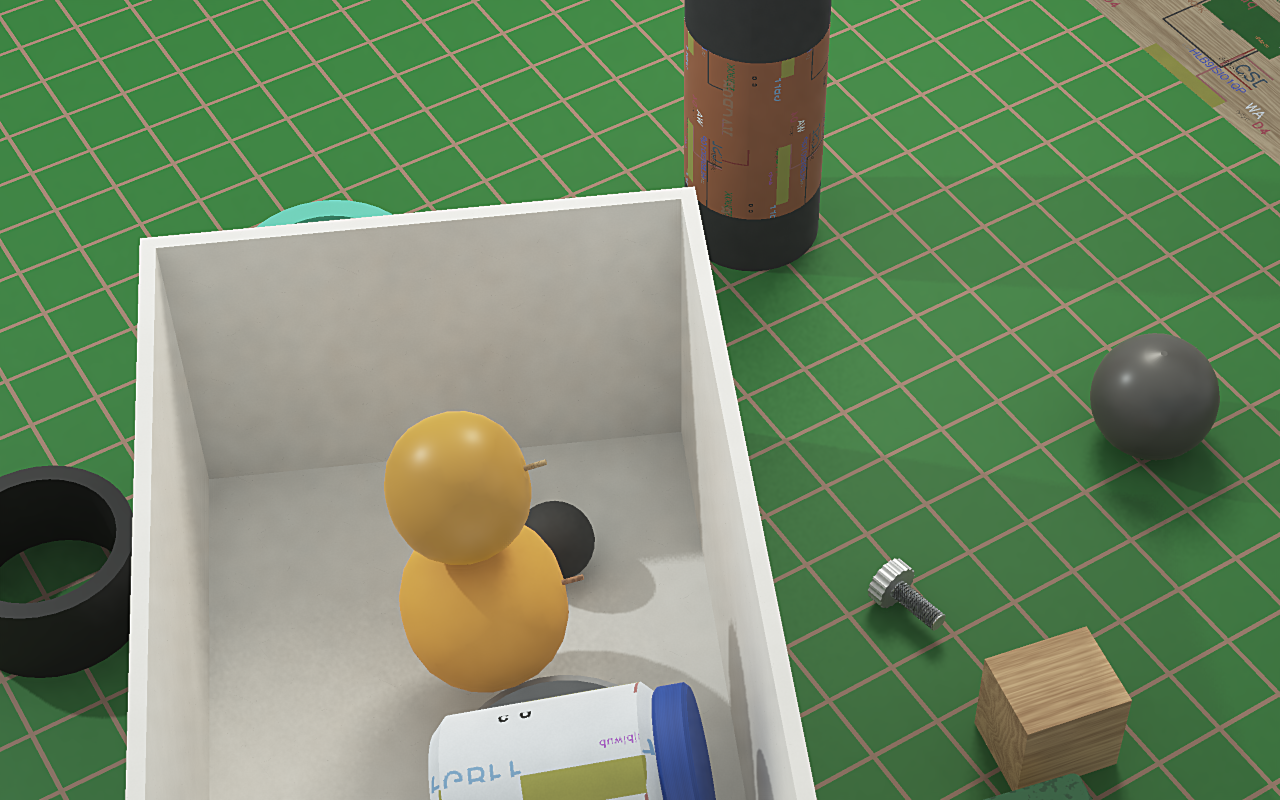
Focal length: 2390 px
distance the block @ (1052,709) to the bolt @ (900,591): 4.6 inches
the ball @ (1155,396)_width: 2.5 inches
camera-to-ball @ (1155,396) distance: 46.8 inches
